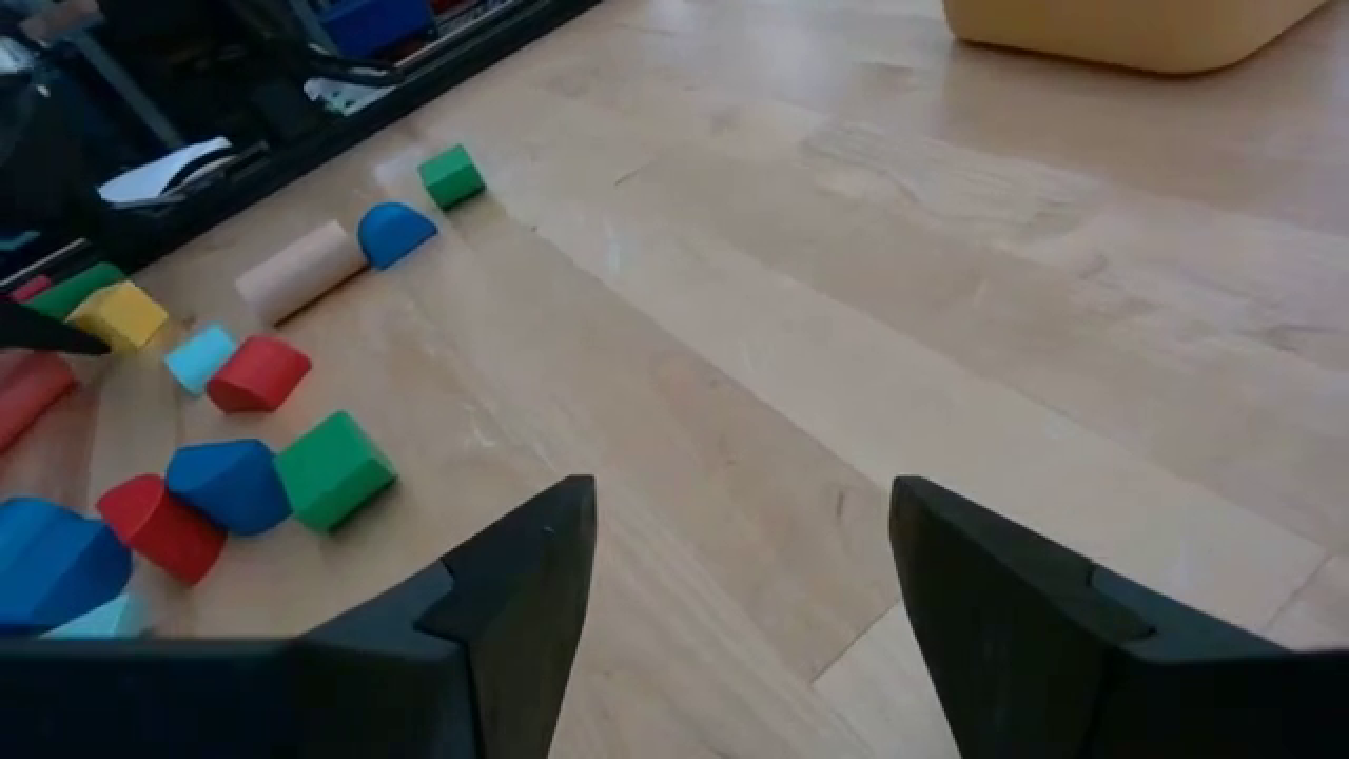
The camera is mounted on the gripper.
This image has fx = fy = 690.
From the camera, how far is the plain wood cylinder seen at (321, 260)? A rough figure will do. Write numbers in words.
thirty-six centimetres
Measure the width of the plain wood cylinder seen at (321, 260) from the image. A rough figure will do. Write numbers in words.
three centimetres
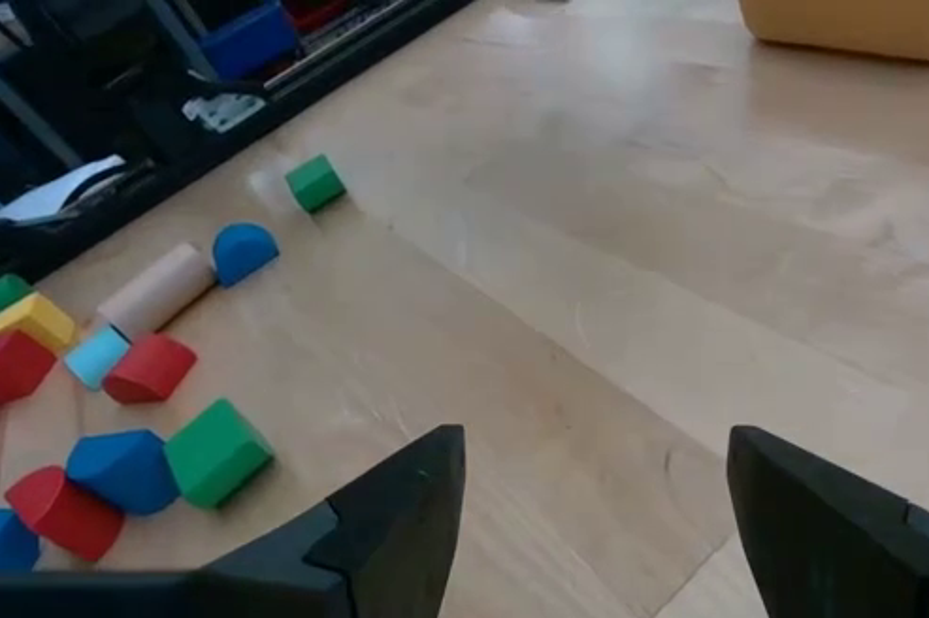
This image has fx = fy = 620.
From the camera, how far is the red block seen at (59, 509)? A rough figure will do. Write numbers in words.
twenty-three centimetres
